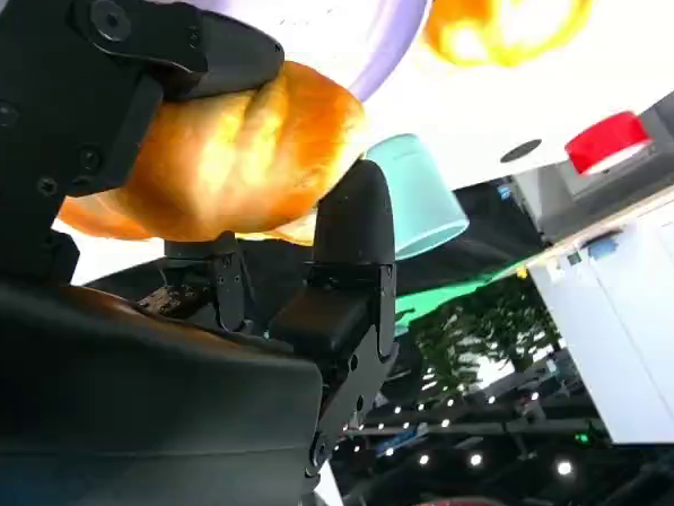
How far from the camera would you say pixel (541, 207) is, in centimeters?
192.2 cm
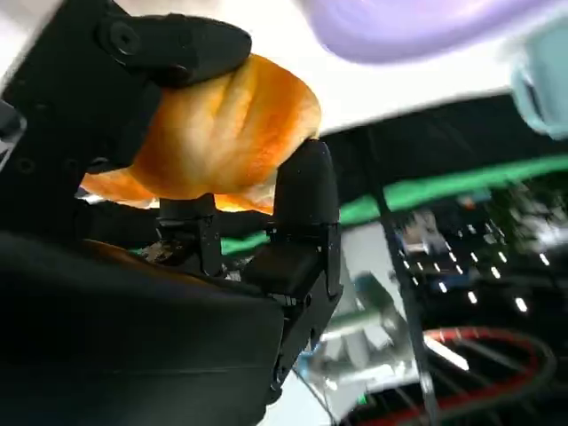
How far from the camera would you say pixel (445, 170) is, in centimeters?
76.4 cm
